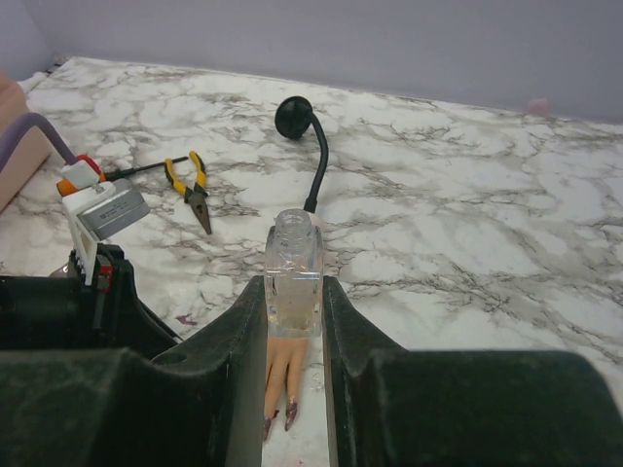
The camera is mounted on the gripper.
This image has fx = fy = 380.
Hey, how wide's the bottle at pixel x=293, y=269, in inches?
Around 0.8 inches
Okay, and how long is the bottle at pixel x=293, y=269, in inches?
Around 1.8 inches
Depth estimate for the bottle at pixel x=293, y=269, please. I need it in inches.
Around 5.1 inches
